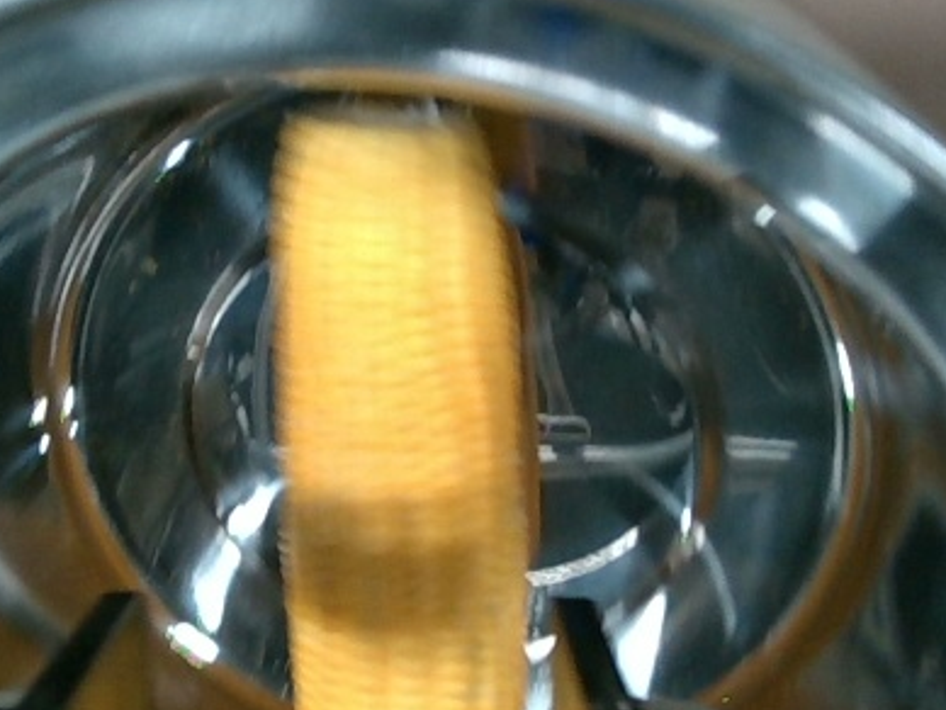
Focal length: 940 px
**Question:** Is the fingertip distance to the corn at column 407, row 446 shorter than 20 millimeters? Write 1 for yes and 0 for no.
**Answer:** 0

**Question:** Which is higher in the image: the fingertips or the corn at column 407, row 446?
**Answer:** the corn at column 407, row 446

